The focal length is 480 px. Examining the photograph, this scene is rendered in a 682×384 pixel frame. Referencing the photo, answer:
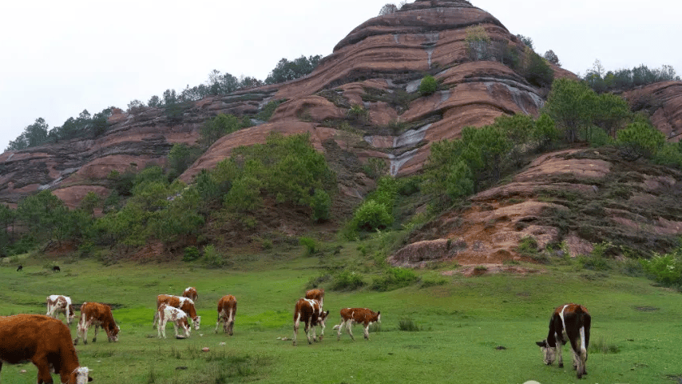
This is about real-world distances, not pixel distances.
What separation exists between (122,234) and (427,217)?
37.4 metres

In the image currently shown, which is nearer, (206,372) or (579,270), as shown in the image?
(206,372)

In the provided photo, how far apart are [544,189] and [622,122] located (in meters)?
38.2

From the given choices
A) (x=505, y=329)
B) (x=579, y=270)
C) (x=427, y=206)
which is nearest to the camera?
(x=505, y=329)

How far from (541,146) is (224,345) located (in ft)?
165

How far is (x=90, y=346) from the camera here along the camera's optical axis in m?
17.5

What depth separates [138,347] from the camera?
16.5m

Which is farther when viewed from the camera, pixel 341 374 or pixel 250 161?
pixel 250 161

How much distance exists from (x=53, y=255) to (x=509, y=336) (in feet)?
225

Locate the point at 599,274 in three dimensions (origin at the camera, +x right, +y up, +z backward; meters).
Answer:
(15.97, -5.06, -29.57)

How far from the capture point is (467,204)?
4274 cm

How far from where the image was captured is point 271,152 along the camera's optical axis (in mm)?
68399

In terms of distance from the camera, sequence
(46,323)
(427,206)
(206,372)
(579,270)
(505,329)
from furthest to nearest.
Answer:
(427,206)
(579,270)
(505,329)
(206,372)
(46,323)

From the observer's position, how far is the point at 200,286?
3970 cm

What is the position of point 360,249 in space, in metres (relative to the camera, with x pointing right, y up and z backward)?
(1.93, -5.55, -47.06)

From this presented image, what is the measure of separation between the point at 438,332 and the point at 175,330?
11.0 metres

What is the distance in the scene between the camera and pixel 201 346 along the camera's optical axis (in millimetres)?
16777

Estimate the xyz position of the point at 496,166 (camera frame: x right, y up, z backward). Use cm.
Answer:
(1651, 275, -5098)

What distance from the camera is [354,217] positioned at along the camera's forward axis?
60.8m

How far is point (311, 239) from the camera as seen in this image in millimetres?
53093

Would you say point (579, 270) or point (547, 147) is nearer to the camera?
point (579, 270)

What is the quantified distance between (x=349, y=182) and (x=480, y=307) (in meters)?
53.3

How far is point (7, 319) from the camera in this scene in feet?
33.3
